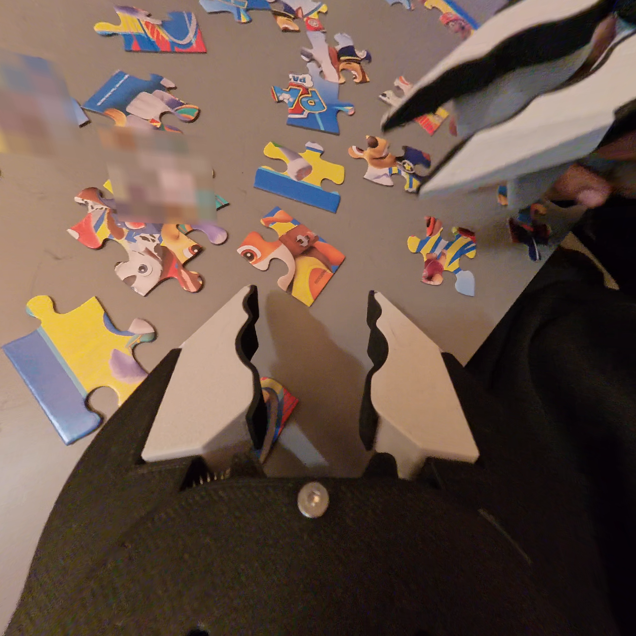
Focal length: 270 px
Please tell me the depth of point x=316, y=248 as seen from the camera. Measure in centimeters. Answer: 18.2 cm
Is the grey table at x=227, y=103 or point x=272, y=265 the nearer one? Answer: Point x=272, y=265
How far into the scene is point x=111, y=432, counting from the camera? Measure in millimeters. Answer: 66 mm
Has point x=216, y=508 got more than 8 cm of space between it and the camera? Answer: No
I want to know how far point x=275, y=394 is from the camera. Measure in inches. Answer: 5.9 in
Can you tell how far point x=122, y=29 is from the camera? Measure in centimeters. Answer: 19.8 cm
